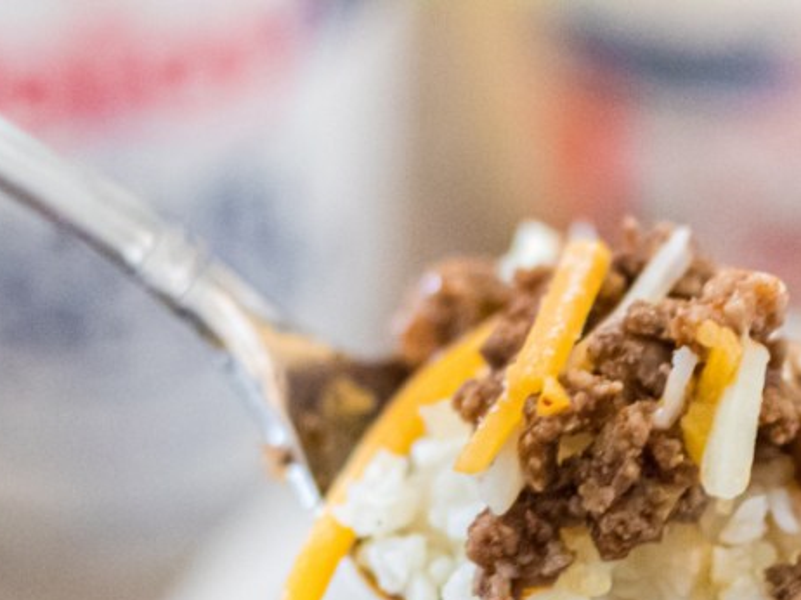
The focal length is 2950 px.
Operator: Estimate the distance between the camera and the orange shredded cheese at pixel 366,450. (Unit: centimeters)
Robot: 24.5 centimetres
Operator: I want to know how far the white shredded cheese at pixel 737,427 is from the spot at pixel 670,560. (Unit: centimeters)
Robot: 1.6 centimetres
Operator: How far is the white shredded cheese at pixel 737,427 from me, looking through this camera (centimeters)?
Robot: 22.3 centimetres
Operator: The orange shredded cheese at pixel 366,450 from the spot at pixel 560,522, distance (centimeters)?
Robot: 2.6 centimetres
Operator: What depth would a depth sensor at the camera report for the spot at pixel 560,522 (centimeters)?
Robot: 22.7 centimetres
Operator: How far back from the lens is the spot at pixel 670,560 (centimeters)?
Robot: 23.4 centimetres
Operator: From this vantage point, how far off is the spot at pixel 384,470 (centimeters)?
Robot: 23.7 centimetres
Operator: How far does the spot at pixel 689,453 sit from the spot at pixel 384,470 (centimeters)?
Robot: 2.8 centimetres
